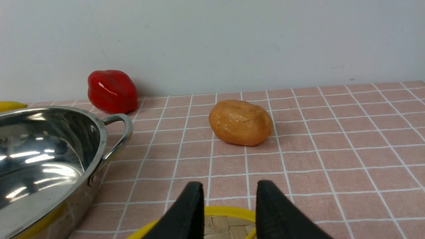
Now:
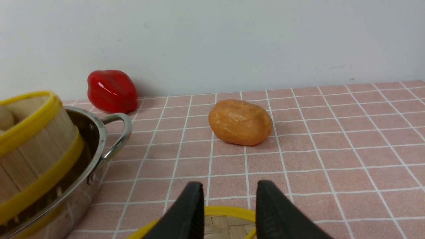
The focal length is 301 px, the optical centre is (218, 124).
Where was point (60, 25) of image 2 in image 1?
[60, 25]
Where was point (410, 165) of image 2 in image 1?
[410, 166]
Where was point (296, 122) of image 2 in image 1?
[296, 122]
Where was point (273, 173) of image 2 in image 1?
[273, 173]
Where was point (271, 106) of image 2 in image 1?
[271, 106]
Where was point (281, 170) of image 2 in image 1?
[282, 171]
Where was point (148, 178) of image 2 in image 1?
[149, 179]
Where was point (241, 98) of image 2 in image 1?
[241, 98]
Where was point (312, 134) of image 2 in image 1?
[313, 135]
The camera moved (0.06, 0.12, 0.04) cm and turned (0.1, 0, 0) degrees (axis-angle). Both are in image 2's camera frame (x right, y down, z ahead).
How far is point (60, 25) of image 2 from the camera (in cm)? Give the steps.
Match in image 1: (60, 25)
Lens distortion: small
Corrected for the turn = (60, 25) rotated by (-0.1, 0, 0) degrees = (60, 26)
Disparity in y = 26 - 25 = 1 px, too small to triangulate
Estimated depth ≈ 50.8 cm
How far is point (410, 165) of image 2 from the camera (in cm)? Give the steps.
Match in image 1: (410, 166)
Lens distortion: small
Corrected for the turn = (410, 166) rotated by (-0.1, 0, 0) degrees = (410, 167)
Disparity in y = 167 - 165 = 2 px, too small to triangulate
Estimated depth ≈ 32.7 cm
